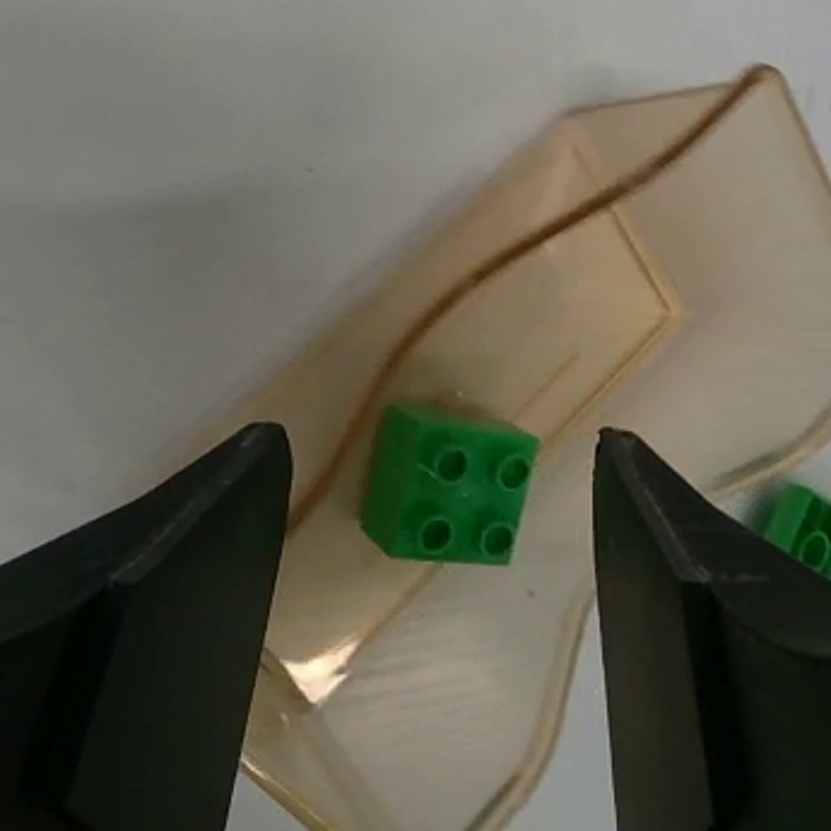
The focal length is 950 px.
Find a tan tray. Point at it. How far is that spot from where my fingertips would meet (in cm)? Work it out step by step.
Where the fingertips would meet: pixel (424, 452), depth ≈ 14.9 cm
Tan tray: pixel (788, 278), depth ≈ 29.0 cm
Ahead = object depth - fingertip depth = 29.0 - 14.9 = 14.1 cm
Right of the fingertips ≈ 10.6 cm
Down from the fingertips ≈ -3.7 cm
Distance = √(ahead² + right² + down²) = √(14.1² + 10.6² + (-3.7)²) = 18.0 cm
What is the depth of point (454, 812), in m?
0.254
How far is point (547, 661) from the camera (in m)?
0.263
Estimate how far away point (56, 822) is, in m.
0.071
